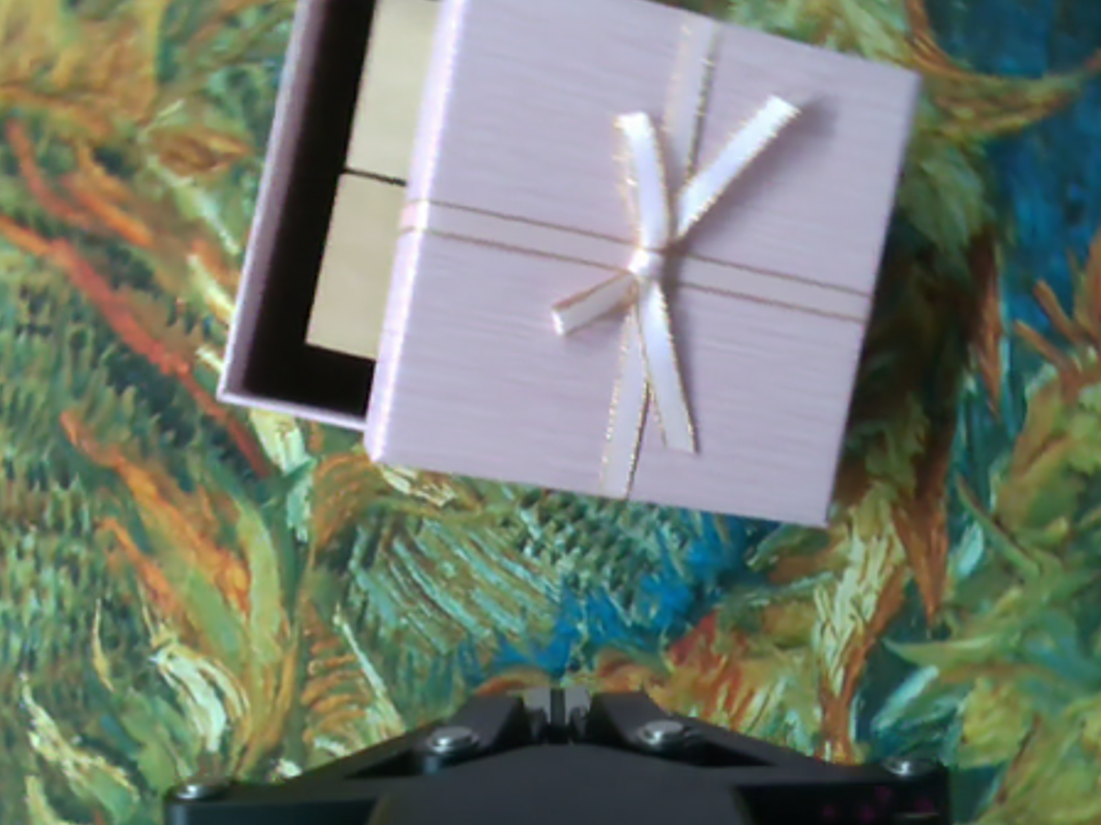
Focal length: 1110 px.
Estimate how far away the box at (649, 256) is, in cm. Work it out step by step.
Actual size ≈ 14.9 cm
Edge pixels: (407, 205), (868, 303)
Size in the image = √((868 - 407)² + (303 - 205)²) = 471 px
Distance = focal length × actual size / size in the image = 1110 × 14.9 / 471 = 35.1 cm
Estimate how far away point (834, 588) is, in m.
0.42
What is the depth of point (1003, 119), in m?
0.41
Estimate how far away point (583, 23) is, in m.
0.33
